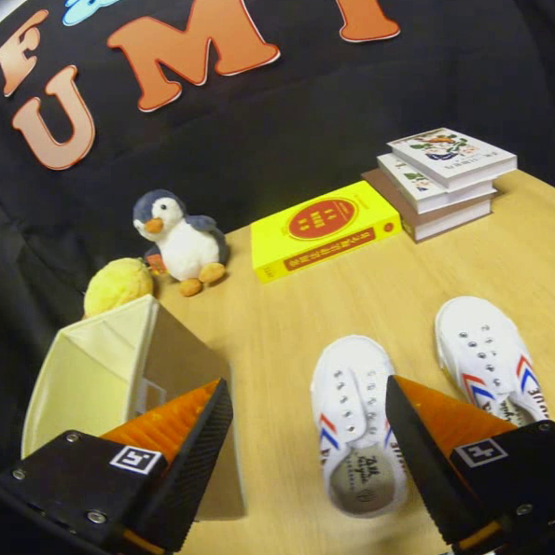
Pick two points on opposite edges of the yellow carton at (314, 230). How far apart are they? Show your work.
Real size ≈ 27.4 cm
Edge pixels: (252, 255), (387, 203)
Size in pixels = √((387 - 252)² + (255 - 203)²) = 145 px
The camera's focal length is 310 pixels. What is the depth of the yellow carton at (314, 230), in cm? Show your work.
Distance = focal length · real size / size in pixels = 310 · 27.4 / 145 = 58.6 cm
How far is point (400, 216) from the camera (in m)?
0.514
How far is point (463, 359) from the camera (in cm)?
25.1
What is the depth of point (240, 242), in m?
0.721
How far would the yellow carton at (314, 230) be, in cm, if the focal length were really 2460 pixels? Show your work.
Distance = focal length · real size / size in pixels = 2460 · 27.4 / 145 = 464.9 cm
